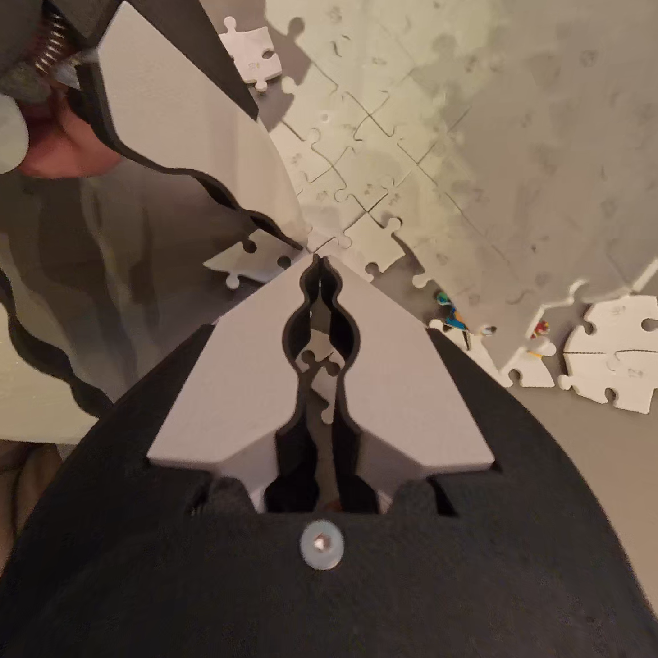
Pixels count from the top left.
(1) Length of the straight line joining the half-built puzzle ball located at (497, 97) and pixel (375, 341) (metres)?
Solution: Just about 0.087 m.
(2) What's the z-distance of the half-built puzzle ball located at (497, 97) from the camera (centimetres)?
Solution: The camera is 10.7 cm from the half-built puzzle ball located at (497, 97).
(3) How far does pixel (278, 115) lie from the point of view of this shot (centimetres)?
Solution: 15.8 cm, roughly.
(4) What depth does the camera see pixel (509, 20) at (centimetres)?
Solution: About 8.8 cm.
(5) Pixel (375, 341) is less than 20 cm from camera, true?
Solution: Yes.
